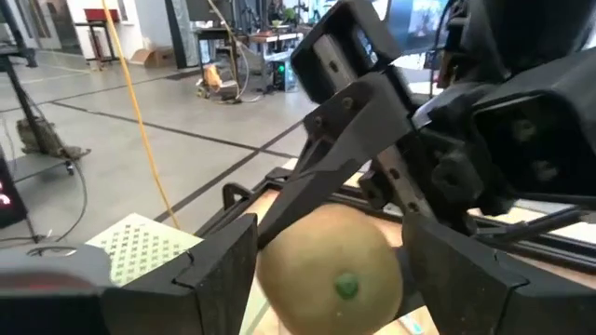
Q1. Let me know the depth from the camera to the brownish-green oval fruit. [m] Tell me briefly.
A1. Approximately 0.101 metres.

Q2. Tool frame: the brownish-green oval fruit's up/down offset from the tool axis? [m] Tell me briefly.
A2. 0.014 metres down.

